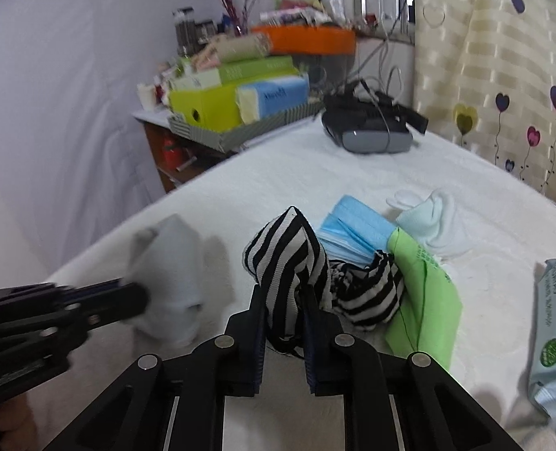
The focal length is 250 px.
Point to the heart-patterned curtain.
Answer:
(506, 79)

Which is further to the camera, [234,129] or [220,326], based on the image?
[234,129]

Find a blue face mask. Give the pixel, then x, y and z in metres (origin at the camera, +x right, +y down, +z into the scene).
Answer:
(355, 229), at (0.062, 0.003, 0.194)

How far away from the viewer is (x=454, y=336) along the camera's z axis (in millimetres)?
128

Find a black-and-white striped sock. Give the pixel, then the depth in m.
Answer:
(286, 258), 0.108 m

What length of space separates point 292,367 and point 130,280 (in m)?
0.116

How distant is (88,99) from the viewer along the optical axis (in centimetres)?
63.9

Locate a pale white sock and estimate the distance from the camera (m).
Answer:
(437, 217), 0.163 m

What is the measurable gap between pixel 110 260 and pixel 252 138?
305mm

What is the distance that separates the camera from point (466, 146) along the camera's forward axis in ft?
1.456

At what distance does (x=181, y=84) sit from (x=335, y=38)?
15.75 inches

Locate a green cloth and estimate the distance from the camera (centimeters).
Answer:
(425,295), 13.1 centimeters

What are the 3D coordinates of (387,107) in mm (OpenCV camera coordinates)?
(171, -186, 334)

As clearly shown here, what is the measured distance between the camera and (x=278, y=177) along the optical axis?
310 mm

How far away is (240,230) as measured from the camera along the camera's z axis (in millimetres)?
244

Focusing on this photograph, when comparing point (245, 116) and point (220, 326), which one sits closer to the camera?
point (220, 326)

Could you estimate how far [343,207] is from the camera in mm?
213

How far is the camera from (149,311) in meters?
0.130

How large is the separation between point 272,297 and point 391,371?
57 millimetres

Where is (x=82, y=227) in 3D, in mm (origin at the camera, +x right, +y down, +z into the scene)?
(-837, 3, 833)

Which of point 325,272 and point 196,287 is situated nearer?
point 325,272

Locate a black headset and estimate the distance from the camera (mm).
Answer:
[372, 132], 320 mm

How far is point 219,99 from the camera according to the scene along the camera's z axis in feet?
1.354
